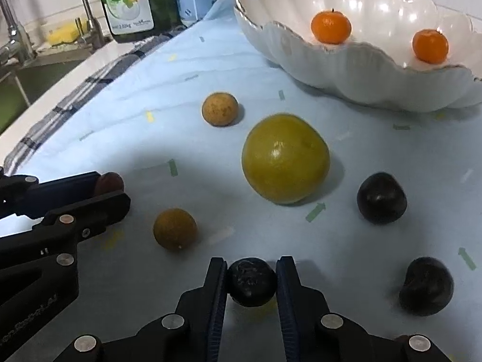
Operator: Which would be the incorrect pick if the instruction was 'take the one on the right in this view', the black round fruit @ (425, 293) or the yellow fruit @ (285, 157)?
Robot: The yellow fruit
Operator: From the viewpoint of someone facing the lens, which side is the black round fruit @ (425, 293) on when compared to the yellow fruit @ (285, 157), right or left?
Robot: Left
